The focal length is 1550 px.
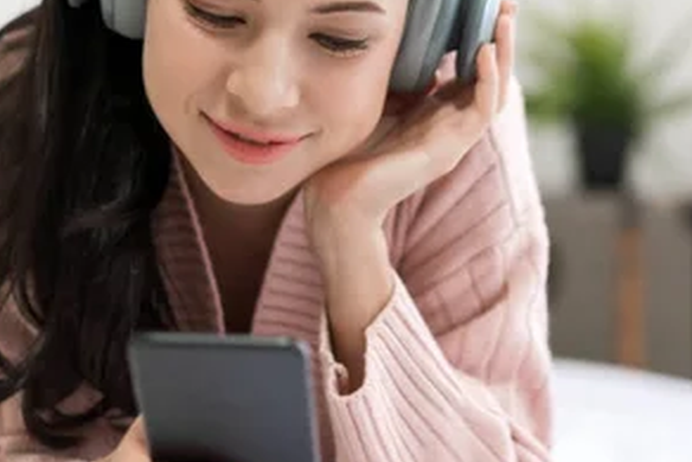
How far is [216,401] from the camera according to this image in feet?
2.27

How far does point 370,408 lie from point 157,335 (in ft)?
0.72

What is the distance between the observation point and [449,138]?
3.04 feet

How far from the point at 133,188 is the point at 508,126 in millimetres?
253

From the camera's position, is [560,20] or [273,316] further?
[560,20]

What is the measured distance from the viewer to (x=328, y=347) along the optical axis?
874 millimetres

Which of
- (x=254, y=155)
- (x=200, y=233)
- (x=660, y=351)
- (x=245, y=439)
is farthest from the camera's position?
(x=660, y=351)

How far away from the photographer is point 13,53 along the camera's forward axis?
107cm

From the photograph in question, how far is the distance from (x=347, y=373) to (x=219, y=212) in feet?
0.65

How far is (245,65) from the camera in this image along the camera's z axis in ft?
2.63

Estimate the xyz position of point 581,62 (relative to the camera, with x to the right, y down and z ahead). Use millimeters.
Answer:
(375, -268, 2438)

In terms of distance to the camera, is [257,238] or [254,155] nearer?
[254,155]

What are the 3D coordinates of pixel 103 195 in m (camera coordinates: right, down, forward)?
(-0.15, -0.02, 0.97)

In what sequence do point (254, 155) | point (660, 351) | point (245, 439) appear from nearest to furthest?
point (245, 439), point (254, 155), point (660, 351)

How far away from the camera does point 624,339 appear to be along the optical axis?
2.35 meters

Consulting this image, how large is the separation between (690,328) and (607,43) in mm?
470

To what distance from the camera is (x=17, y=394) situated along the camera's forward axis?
0.97m

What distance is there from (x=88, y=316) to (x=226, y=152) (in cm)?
18

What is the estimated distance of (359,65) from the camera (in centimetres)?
83

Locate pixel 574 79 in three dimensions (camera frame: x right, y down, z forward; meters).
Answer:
(0.36, -0.24, 2.44)

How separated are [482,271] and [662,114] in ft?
5.06

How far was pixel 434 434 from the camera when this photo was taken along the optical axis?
90 cm

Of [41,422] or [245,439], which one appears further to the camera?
[41,422]
